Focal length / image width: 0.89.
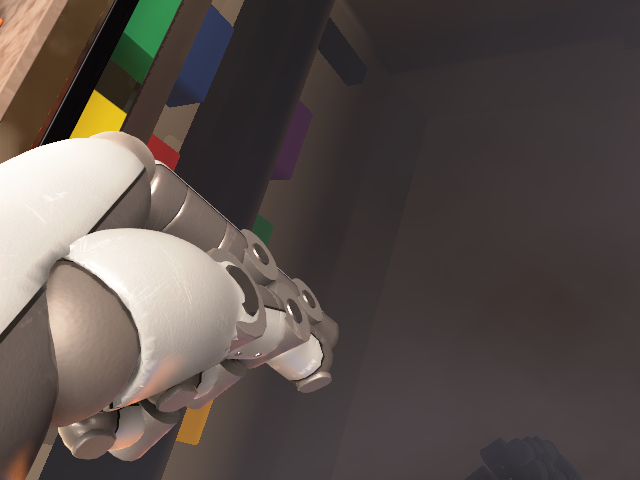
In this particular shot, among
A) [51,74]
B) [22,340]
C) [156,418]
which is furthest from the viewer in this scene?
[51,74]

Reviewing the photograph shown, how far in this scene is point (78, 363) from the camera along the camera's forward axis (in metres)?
0.079

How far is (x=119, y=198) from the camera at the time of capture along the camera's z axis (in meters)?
0.107

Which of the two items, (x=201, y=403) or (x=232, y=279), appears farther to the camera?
(x=201, y=403)

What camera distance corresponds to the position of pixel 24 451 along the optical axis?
67 mm

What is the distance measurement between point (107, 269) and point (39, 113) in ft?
7.058

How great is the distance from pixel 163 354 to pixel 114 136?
2.41 inches

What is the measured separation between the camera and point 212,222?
147mm

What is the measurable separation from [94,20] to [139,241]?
2.329 meters

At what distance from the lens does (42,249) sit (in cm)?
8.2

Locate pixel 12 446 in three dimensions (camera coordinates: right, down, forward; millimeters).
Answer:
(-35, 23, 65)

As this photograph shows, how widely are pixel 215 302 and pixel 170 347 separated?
15 millimetres

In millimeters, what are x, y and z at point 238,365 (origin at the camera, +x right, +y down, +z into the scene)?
(-22, 34, 157)

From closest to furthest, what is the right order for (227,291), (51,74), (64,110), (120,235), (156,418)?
1. (120,235)
2. (227,291)
3. (156,418)
4. (64,110)
5. (51,74)

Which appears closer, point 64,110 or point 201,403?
point 201,403

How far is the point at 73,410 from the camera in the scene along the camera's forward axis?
0.082 m

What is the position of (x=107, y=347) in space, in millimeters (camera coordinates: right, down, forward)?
(-30, 15, 82)

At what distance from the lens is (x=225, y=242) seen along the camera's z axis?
0.492ft

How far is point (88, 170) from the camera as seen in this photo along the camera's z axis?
105mm

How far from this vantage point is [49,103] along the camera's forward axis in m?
2.001
